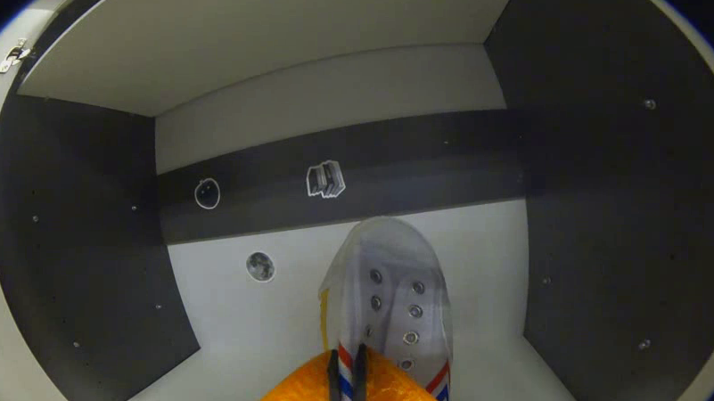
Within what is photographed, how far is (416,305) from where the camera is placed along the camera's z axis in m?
0.159

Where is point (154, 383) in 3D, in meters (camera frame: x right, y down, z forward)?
(-0.279, 0.273, 0.230)

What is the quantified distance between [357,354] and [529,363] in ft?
0.842

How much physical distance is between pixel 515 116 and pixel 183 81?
0.405m

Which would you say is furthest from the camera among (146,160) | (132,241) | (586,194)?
(146,160)

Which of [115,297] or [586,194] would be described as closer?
[586,194]

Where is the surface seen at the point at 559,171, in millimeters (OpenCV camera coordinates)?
(181, -35, 206)

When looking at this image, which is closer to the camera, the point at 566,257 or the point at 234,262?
the point at 566,257

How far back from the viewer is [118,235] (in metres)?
0.265

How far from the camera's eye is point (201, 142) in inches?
13.52

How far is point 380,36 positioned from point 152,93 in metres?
0.303

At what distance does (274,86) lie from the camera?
1.082 feet

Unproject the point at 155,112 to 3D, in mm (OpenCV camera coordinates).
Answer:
(-311, -168, 343)

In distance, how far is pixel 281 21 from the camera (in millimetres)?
225

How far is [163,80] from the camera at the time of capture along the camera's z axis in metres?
0.265

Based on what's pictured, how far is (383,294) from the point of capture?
156mm

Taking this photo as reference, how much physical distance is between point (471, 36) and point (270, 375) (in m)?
0.551

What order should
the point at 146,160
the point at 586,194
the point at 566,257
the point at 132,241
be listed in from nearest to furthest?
the point at 586,194
the point at 566,257
the point at 132,241
the point at 146,160

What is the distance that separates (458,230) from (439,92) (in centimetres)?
18.4

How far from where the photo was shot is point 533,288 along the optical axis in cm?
27.4

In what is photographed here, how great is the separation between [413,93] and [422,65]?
1.87 inches

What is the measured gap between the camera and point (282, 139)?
1.074 ft
